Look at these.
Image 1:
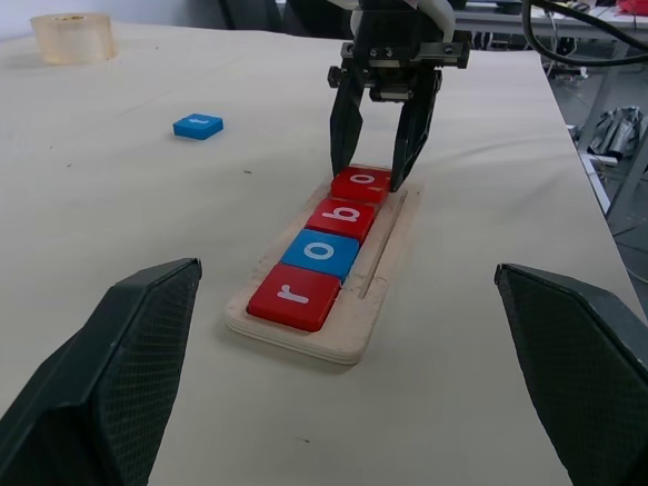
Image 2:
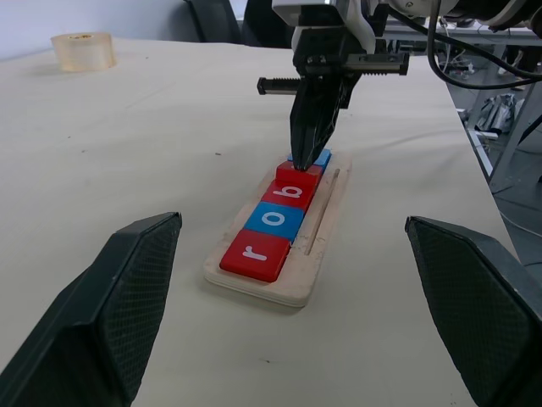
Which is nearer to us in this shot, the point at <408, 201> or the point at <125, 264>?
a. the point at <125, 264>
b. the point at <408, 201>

a.

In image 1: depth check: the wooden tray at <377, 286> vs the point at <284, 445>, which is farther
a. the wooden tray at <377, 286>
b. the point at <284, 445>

a.

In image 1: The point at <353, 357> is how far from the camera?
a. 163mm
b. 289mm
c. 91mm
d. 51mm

a.

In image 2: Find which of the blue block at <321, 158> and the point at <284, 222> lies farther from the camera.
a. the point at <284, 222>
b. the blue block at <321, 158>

b.

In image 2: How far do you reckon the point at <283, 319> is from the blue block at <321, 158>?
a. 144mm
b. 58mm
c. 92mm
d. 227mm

a.

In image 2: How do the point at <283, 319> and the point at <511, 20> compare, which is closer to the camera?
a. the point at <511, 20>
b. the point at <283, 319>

b.

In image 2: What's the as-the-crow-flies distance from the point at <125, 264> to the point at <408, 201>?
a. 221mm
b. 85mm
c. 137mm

a.

